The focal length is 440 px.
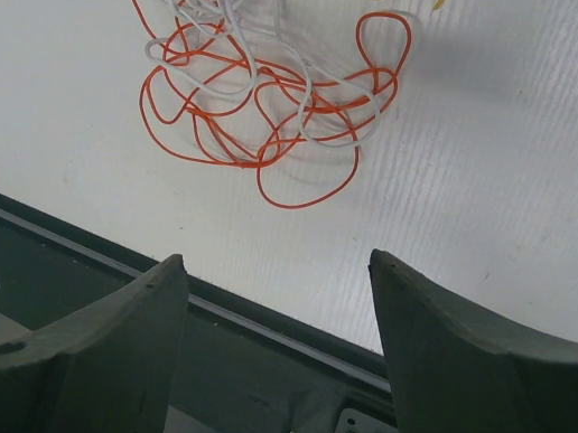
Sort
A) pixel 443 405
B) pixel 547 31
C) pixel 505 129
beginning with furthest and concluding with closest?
pixel 505 129 → pixel 547 31 → pixel 443 405

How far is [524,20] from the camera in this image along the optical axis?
0.646ft

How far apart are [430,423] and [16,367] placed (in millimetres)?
78

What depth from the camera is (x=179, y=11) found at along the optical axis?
256 mm

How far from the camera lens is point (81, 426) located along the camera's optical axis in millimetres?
71

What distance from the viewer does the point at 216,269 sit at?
1.106 ft

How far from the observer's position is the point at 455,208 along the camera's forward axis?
24.6 centimetres

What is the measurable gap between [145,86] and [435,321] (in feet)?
0.859

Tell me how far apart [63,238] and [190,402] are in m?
0.196

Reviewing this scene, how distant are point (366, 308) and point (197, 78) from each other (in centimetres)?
18.7

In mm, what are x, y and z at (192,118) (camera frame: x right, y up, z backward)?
(-63, 64, -280)

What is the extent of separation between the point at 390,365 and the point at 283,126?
172mm

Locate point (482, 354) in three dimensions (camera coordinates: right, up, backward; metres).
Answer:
(0.030, -0.021, -0.068)

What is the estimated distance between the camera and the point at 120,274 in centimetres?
38.8

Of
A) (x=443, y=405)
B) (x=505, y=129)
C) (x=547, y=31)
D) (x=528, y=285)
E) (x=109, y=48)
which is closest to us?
(x=443, y=405)

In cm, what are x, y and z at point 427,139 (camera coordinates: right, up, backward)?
(7.5, 4.2, -23.6)

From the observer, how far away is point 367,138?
23.3 centimetres

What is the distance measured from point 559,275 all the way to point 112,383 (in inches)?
9.42

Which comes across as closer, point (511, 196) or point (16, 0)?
point (511, 196)

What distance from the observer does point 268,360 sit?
35.4 centimetres

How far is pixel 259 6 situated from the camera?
239mm

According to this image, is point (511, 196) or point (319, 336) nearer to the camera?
point (511, 196)

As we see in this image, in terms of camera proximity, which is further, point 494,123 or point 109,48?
point 109,48
